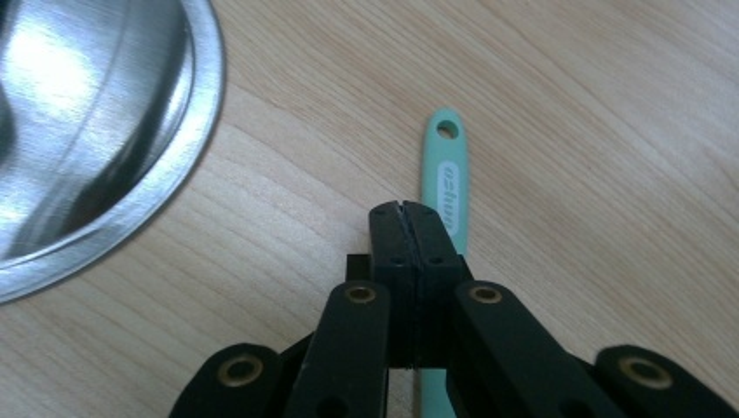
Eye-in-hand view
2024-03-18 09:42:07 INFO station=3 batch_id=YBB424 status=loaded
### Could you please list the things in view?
Metal dish, teal handle, black gripper, wooden surface

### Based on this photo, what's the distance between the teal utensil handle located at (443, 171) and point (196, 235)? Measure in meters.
0.079m

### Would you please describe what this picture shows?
A black robot gripper is held above a teal-handled item on a light wood-grain surface, with part of a shiny metal dish beside it.

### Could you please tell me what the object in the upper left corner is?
It is part of a round, shiny silver metal dish or bowl.

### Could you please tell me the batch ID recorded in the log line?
YBB424

